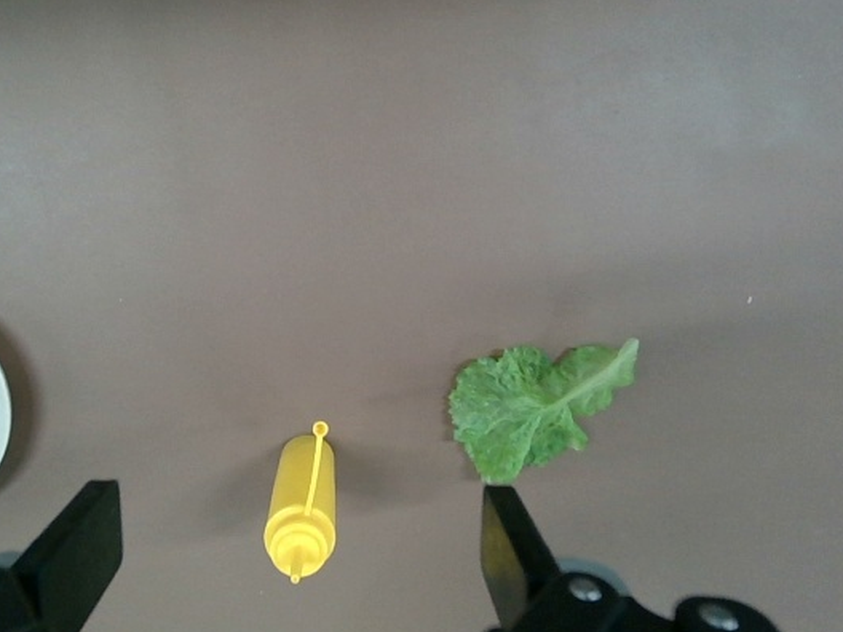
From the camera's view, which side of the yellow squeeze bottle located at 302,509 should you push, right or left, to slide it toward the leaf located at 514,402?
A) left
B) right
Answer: A)
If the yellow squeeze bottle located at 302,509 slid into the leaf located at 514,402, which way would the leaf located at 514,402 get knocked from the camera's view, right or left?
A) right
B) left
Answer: A)
